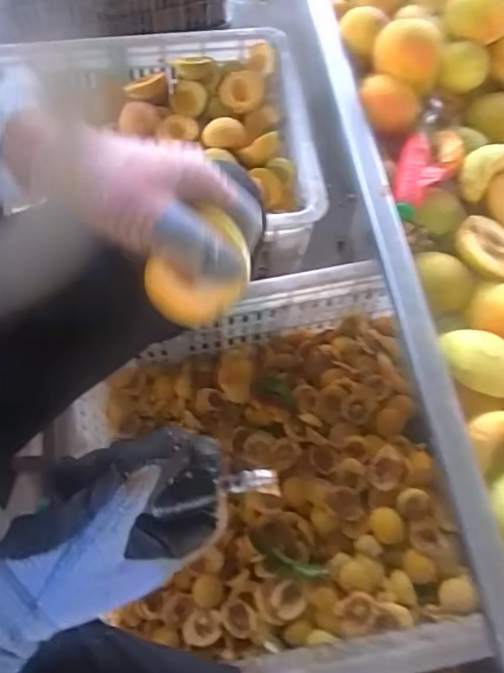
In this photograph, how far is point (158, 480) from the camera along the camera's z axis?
0.308 metres

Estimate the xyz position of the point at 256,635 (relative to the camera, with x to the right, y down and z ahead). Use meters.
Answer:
(0.000, 0.289, 0.649)

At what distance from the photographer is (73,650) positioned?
15.17 inches

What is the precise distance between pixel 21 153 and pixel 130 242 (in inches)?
3.36

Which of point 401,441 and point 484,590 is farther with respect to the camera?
point 401,441

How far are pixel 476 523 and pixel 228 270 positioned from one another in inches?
8.81

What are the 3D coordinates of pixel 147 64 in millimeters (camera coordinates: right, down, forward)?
(-169, -439, 820)

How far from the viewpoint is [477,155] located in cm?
49.7

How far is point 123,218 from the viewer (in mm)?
291

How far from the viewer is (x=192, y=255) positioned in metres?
0.296

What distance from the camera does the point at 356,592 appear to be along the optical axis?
0.644 metres

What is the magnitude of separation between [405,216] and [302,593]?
0.407 metres

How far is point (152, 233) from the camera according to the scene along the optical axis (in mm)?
294

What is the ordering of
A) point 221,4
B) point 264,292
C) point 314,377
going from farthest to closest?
point 221,4
point 314,377
point 264,292

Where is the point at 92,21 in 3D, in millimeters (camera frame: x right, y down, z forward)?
(-344, -678, 1067)

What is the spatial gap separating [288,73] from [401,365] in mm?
440

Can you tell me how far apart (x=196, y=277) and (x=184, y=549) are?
5.68 inches

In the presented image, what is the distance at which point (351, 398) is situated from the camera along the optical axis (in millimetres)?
697

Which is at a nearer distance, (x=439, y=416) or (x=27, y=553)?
(x=27, y=553)

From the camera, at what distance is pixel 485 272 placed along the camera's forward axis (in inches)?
19.00

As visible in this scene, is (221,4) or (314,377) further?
(221,4)

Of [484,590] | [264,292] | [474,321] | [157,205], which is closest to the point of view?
[157,205]

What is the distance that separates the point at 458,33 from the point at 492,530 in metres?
0.471
